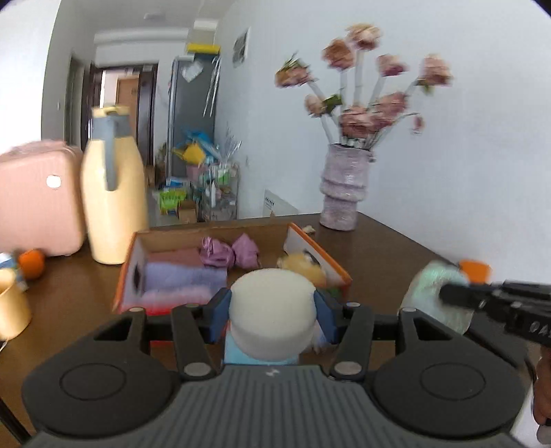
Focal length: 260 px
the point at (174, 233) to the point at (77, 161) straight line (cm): 26.6
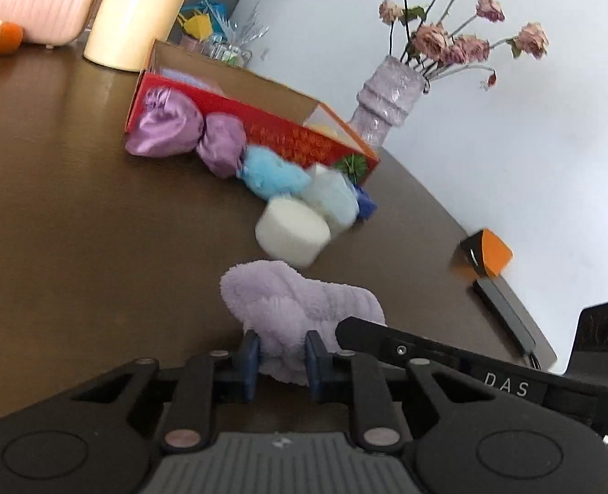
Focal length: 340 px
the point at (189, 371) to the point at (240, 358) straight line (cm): 2.1
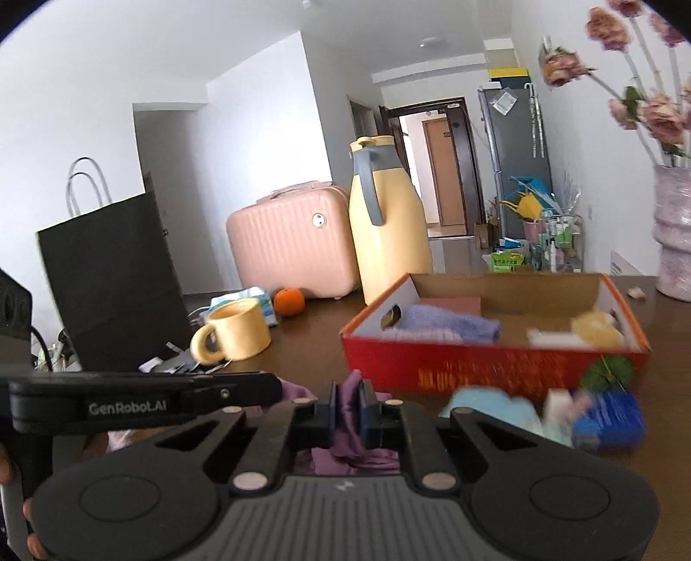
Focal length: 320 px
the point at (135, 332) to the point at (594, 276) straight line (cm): 76.4
